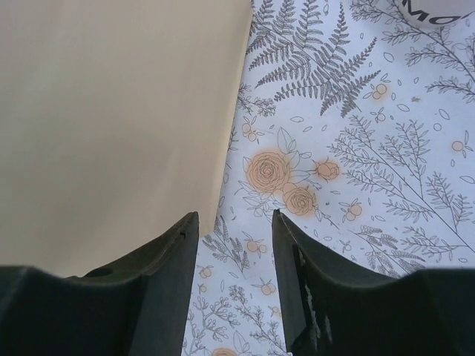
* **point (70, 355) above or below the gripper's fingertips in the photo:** below
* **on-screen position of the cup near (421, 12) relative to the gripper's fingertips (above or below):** above
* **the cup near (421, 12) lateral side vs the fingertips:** right
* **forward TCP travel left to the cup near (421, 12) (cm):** 15.3
